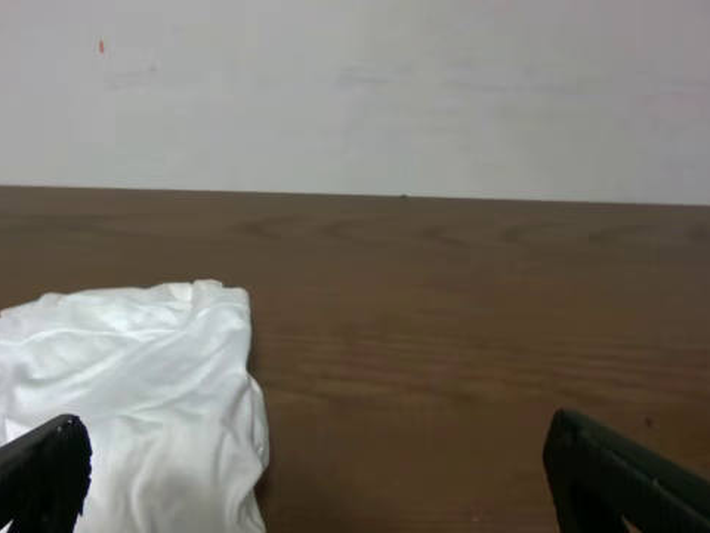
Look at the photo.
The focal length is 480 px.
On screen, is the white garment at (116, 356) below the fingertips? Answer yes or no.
No

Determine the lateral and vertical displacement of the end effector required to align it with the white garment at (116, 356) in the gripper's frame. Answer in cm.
left by 11.2, down by 9.8

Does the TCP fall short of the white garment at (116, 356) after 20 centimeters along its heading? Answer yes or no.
No

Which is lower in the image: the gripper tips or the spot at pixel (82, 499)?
The spot at pixel (82, 499)

